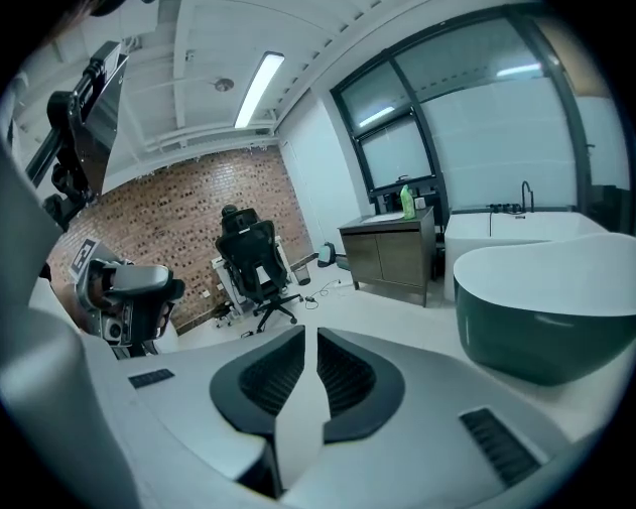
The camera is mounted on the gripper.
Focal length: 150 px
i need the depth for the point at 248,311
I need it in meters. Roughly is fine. 1.9
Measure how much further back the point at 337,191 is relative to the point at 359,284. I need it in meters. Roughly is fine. 0.3
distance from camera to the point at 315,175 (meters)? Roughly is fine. 2.2
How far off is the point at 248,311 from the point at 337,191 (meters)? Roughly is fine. 2.1
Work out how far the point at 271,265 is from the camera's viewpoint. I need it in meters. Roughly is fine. 1.4
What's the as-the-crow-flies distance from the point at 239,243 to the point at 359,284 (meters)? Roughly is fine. 1.4
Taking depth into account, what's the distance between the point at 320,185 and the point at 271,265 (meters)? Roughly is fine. 1.5
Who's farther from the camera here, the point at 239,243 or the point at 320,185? point at 320,185
